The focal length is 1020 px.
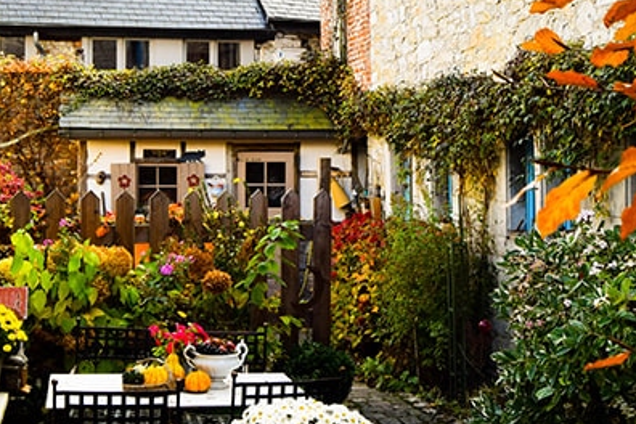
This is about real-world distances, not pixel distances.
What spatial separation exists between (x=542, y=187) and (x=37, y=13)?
1146 centimetres

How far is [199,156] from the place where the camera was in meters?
16.0

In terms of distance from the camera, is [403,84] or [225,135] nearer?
[403,84]

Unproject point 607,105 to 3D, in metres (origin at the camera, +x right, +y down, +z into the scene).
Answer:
(1.77, -0.66, 6.31)

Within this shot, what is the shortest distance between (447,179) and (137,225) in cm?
288

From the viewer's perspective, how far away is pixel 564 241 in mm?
6360

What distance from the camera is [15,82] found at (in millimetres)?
15449

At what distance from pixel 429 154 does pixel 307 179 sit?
6.75m

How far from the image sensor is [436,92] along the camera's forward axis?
958 centimetres

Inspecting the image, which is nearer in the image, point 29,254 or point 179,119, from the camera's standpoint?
point 29,254

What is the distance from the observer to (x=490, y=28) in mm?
8560

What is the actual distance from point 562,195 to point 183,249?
7.50 m

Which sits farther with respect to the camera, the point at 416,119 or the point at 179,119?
the point at 179,119

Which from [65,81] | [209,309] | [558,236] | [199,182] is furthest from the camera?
[65,81]

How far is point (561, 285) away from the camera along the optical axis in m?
6.28

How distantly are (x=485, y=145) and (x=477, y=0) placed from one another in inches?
53.6

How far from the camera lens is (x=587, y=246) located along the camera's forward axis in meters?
6.35

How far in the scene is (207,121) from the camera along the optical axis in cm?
1587

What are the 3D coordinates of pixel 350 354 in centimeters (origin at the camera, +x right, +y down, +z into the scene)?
(31, 137, 998)

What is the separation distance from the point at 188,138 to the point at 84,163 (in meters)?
1.66

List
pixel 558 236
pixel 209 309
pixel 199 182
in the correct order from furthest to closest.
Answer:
pixel 199 182 > pixel 209 309 > pixel 558 236

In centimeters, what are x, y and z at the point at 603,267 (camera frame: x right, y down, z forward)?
(165, 32, 602)

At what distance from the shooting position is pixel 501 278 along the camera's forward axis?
326 inches
